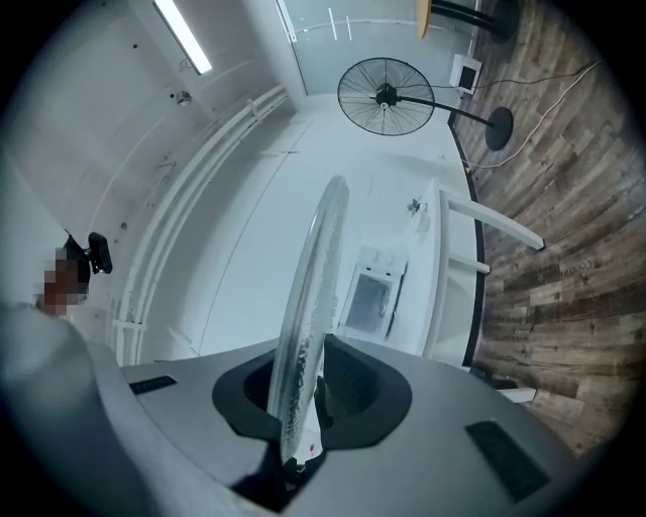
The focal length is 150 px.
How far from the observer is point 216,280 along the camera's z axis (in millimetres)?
1299

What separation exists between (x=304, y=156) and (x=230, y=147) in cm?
91.5

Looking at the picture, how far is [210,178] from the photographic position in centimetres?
136.4

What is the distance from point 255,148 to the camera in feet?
6.15

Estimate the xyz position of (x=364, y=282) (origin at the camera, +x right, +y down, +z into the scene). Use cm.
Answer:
(26.0, 14.3, 89.1)

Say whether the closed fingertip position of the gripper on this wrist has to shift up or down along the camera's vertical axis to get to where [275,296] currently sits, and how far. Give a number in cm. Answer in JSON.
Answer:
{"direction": "down", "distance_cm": 24.1}

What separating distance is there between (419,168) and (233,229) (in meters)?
2.00

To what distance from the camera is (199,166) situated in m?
1.20

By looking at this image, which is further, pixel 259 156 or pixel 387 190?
pixel 259 156

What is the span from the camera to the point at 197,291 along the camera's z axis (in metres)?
1.31

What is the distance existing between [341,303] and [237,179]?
1953 mm

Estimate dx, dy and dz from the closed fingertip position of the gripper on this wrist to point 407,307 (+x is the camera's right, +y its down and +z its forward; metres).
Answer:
(0.364, 0.152, 0.465)

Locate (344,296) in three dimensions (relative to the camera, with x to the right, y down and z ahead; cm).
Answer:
(16.1, 26.5, 104.0)

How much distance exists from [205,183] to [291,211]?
107.2 cm

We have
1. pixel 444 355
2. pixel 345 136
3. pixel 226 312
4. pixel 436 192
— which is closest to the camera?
pixel 436 192

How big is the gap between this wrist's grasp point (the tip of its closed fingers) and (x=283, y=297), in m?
1.08

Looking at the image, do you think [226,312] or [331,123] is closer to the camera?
[226,312]

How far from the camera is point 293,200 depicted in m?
1.39

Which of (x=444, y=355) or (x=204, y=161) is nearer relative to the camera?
(x=444, y=355)

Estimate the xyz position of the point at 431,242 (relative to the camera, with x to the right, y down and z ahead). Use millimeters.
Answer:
(393, -56, 475)

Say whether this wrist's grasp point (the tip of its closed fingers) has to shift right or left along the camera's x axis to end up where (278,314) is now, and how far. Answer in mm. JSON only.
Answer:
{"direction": "left", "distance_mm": 324}

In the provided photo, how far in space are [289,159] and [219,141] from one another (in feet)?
2.80

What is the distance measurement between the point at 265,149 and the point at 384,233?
77.47 inches

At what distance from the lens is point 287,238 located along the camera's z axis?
126.9cm

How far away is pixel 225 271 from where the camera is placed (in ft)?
4.28

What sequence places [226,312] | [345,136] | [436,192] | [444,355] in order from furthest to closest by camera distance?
[345,136]
[226,312]
[444,355]
[436,192]

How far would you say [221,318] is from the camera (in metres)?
1.17
